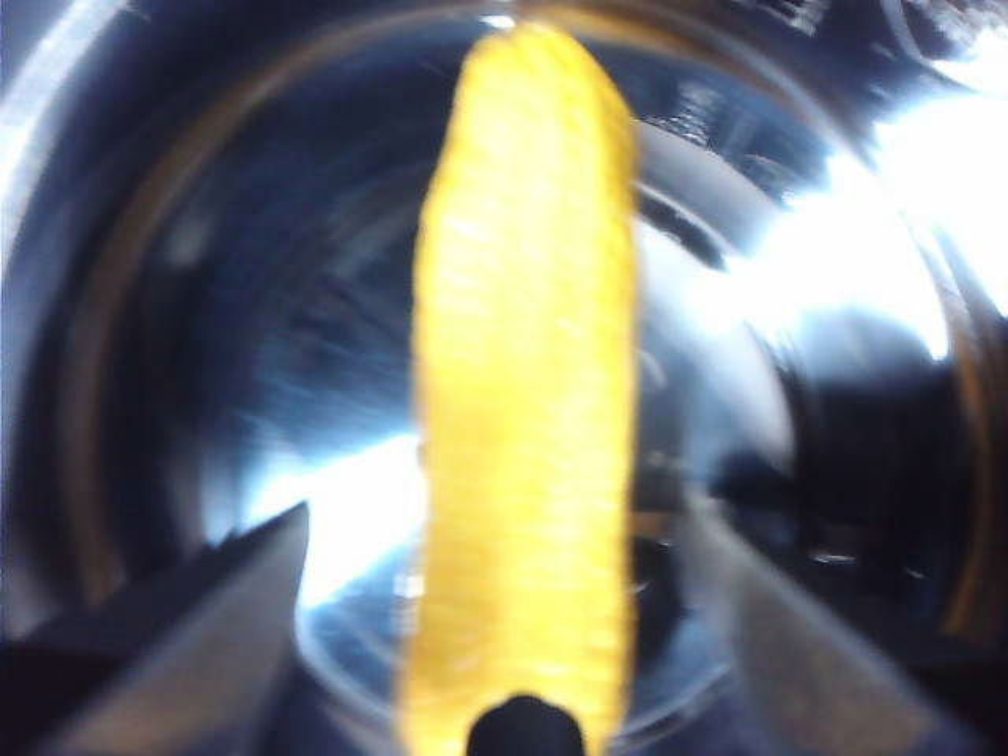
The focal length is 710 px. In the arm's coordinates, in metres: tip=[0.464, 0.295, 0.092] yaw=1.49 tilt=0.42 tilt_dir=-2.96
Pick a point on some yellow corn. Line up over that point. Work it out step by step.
Yellow corn: at (526, 396)
Going straight down, the gripper lands at: (515, 512)
Error right in the picture ≈ 0.003 m
Error up in the picture ≈ 0.022 m
Picture right, in the arm's axes = (cos(yaw), sin(yaw)) = (cos(1.49), sin(1.49)) = (0.081, 0.997)
Picture up, in the arm's axes = (-sin(yaw), cos(yaw)) = (-0.997, 0.081)
Move = error right · picture right + error up · picture up = 0.003 · (0.081, 0.997) + 0.022 · (-0.997, 0.081) = (-0.022, 0.005) m
Target = tip + move = (0.464, 0.295) + (-0.022, 0.005) = (0.442, 0.300) m
Distance to move = √((-0.022)² + 0.005²) = 0.023 m
Lined up before moving (within 0.02 m)? 0.023 ≥ 0.02, so no
